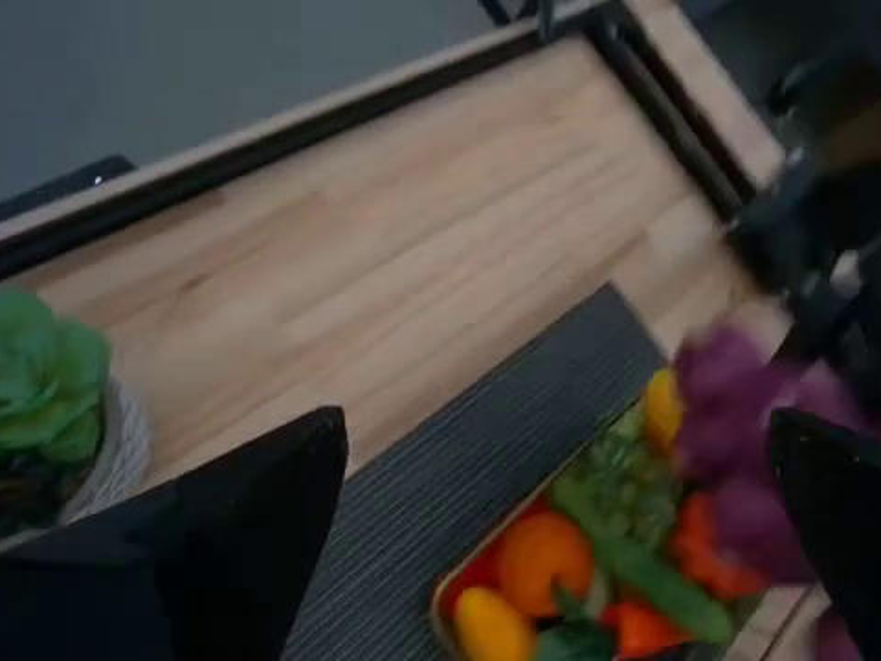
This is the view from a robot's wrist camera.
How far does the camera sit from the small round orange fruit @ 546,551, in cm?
Approx. 44.0 centimeters
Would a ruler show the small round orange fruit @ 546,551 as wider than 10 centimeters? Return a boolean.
False
